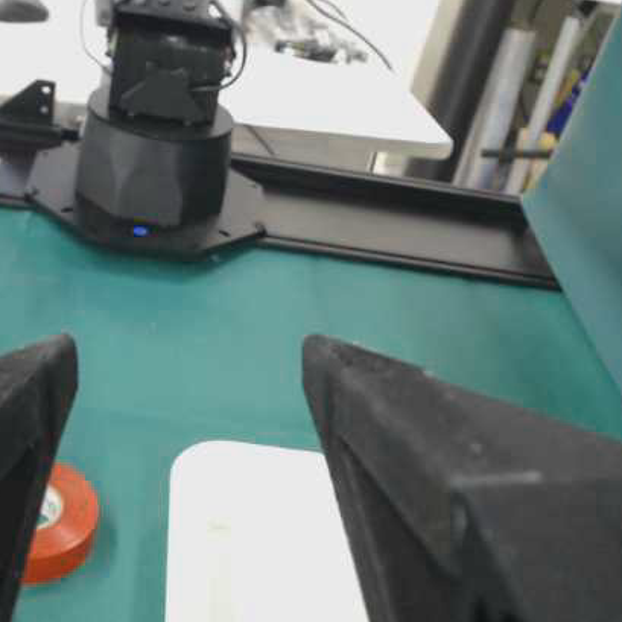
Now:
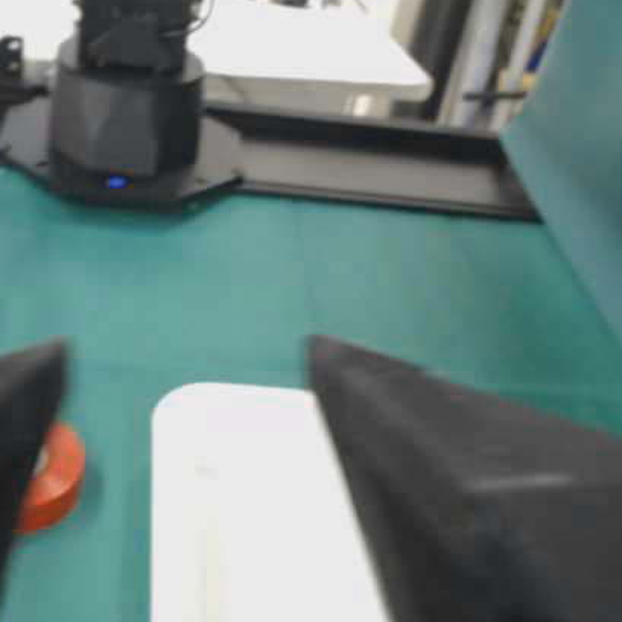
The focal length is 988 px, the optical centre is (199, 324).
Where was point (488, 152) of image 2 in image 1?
[510, 216]
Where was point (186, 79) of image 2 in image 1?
[214, 133]
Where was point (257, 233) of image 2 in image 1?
[278, 288]
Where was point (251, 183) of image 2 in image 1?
[274, 237]
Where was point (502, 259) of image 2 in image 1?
[520, 326]
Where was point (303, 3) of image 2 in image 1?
[328, 58]
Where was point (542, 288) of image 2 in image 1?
[559, 357]
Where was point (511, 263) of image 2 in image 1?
[529, 331]
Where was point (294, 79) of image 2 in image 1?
[317, 133]
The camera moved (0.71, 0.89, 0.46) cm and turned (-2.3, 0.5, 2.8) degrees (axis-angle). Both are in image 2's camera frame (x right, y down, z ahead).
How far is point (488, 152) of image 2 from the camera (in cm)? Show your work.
Same point in image 1: (510, 216)
Lens distortion: small
Without the rotation = (510, 216) rotated by (2.3, -0.5, -2.8) degrees = (496, 161)
Shift in y = 161 − 152 = 9 px, too small to triangulate
Depth by eye ≈ 99.0 cm
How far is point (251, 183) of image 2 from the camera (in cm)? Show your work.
Same point in image 1: (274, 237)
Lens distortion: small
Without the rotation = (274, 237) rotated by (2.3, -0.5, -2.8) degrees = (260, 194)
Shift in y = 194 − 183 = 11 px
Pixels from centre = 194 − 324 = -130 px
Depth = (focal length × move down − pixels from centre × move ahead) ÷ shift = (988 × 0.89 − (-130) × 0.46) ÷ 11 = (879.32 − (-59.8)) ÷ 11 = 939.12 ÷ 11 = 85.4 cm
